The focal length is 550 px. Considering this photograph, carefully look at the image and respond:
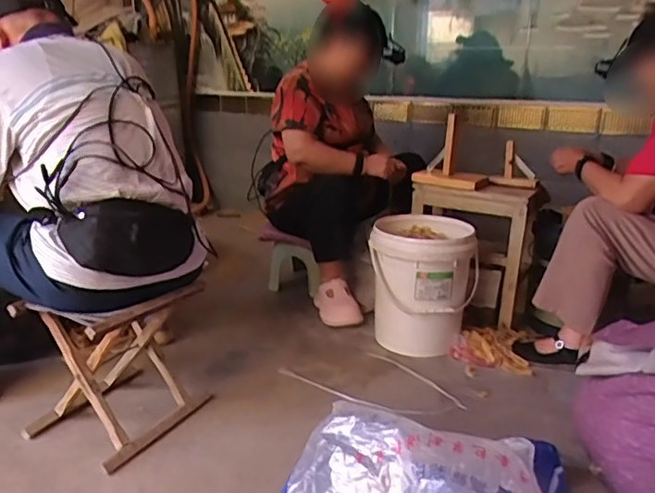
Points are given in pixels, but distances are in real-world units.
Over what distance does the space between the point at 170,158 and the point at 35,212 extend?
0.277 meters

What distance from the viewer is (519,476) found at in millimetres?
917

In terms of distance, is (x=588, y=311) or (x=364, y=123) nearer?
(x=588, y=311)

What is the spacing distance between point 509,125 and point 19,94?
5.687ft

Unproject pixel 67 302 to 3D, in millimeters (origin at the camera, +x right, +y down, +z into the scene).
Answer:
(-503, 108, 1058)

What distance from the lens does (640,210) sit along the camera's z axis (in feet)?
4.556

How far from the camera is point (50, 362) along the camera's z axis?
1.424 meters

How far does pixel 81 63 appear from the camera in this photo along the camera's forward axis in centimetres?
111.1

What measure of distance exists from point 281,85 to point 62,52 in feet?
2.237

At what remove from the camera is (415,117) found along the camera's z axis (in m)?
2.269

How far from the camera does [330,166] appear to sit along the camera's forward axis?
1583mm

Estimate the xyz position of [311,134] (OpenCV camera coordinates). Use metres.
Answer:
(-0.049, -0.339, 1.667)

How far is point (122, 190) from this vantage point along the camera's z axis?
1.060 metres

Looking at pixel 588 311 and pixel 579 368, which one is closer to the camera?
pixel 579 368

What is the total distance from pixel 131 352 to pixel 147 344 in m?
0.047

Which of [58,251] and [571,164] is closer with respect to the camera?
[58,251]

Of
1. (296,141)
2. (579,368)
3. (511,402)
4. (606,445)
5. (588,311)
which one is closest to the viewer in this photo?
(606,445)

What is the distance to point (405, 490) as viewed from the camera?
92.3 centimetres

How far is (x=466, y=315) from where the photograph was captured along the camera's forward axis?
5.779 ft

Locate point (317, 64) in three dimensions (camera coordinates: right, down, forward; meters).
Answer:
(-0.036, -0.667, 2.010)

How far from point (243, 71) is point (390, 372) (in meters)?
1.835

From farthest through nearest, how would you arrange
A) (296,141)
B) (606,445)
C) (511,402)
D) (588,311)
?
(296,141) > (588,311) > (511,402) > (606,445)

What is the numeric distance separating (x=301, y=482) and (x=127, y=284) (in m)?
0.498
